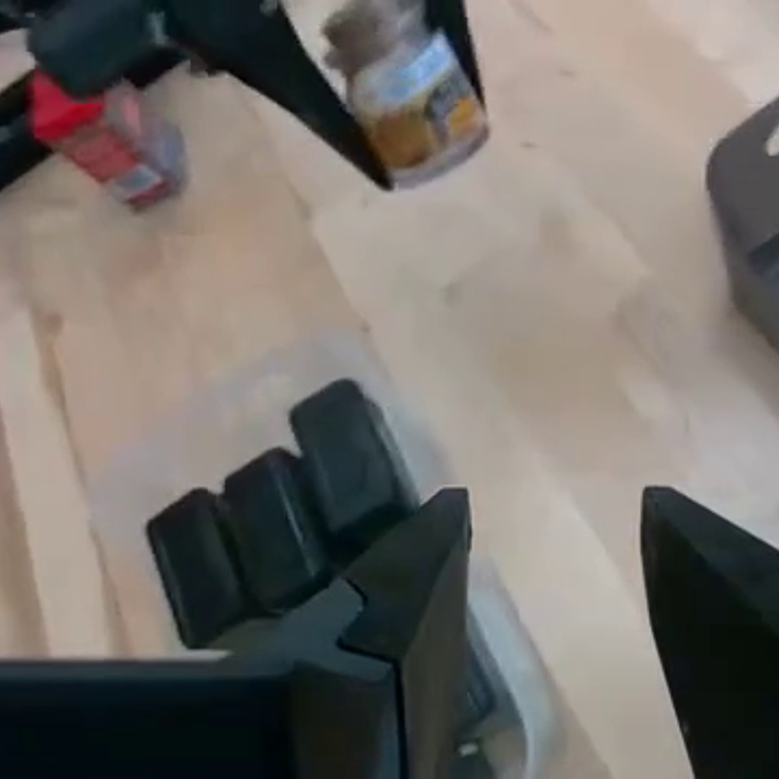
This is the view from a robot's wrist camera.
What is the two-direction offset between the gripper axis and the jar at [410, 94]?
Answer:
3.6 centimeters to the left, 6.6 centimeters up.
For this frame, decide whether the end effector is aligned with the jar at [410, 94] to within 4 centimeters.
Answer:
Nope.
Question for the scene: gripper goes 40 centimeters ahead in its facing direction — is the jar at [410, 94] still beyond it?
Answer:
Nope.
